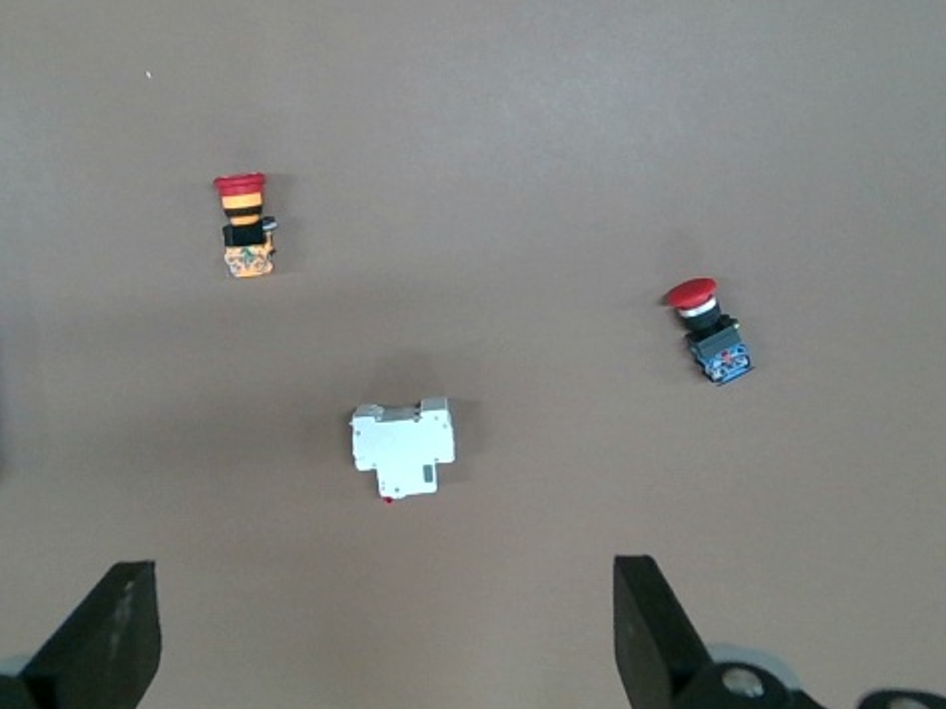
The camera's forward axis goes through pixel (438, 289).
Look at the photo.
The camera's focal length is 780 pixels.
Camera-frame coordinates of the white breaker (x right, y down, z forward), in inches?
(-1.0, 4.8, 23.5)

